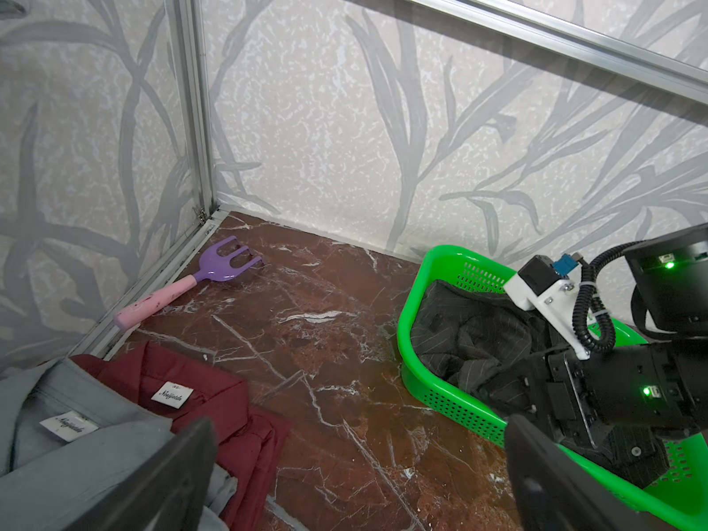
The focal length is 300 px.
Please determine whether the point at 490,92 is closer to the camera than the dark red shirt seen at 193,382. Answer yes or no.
no
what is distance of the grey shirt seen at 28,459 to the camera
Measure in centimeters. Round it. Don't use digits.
twenty-three centimetres
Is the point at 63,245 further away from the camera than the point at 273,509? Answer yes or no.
yes
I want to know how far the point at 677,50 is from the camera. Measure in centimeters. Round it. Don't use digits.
thirty-nine centimetres
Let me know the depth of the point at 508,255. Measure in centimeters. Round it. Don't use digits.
sixty-two centimetres
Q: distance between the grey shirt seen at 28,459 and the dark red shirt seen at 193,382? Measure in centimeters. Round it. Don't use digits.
thirteen centimetres
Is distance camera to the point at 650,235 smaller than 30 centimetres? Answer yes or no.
no
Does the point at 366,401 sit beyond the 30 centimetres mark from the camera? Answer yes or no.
yes
